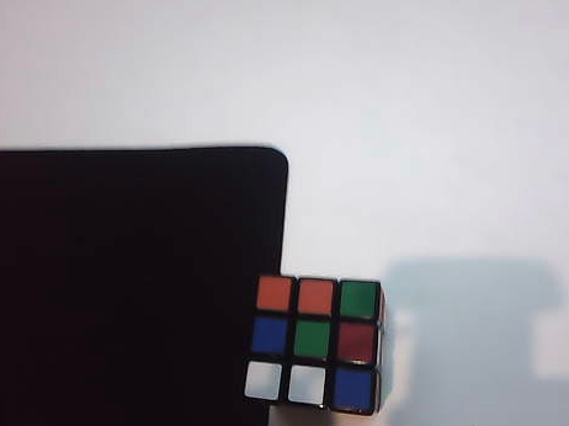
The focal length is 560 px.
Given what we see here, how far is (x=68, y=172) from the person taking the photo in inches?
14.46

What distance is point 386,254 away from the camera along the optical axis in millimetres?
309

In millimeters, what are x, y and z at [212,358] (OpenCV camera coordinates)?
(-39, 80, 306)

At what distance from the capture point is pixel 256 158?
1.124 feet

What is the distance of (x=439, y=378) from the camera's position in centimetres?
28.1

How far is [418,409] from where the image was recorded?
27.8 centimetres

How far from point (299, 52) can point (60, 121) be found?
0.544 feet

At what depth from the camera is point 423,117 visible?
33.3cm

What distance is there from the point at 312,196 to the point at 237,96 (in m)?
0.09

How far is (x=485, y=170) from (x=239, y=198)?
14.3cm

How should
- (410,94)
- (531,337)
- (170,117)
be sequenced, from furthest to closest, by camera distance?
(170,117), (410,94), (531,337)

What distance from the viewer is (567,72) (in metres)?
0.32

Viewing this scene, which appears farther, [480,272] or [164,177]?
[164,177]

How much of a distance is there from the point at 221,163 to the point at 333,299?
135 mm

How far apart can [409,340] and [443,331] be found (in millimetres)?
18

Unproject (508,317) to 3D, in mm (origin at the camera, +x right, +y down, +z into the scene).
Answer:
(116, 54, 284)

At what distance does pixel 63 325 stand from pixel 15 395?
4.6 cm

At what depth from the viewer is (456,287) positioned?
0.966 feet

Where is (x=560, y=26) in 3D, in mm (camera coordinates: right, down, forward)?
(165, -112, 334)

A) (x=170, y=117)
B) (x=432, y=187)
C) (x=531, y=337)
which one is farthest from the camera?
(x=170, y=117)

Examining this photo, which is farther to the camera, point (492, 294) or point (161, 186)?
point (161, 186)

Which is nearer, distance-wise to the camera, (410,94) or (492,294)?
(492,294)

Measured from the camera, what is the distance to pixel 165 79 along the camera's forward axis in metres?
0.38
